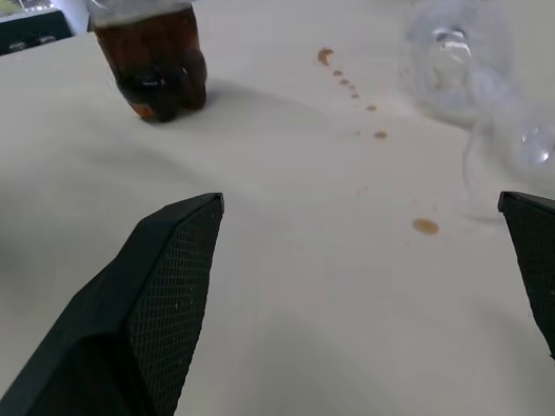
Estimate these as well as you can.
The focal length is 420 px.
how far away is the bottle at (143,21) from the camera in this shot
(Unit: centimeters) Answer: 26.3 centimeters.
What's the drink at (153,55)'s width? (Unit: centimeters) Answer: 6.1 centimeters.
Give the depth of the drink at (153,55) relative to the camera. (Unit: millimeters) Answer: 275 millimeters.
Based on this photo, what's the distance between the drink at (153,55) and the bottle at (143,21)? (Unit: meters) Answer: 0.022 meters.
